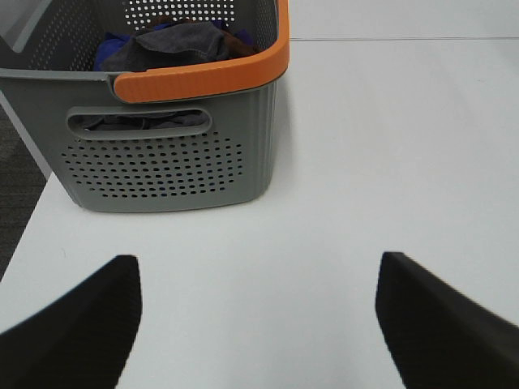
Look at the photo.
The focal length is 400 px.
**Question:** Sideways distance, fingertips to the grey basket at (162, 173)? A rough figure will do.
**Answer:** Estimate: 9cm left.

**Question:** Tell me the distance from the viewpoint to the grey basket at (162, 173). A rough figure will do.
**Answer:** Somewhere near 40cm.

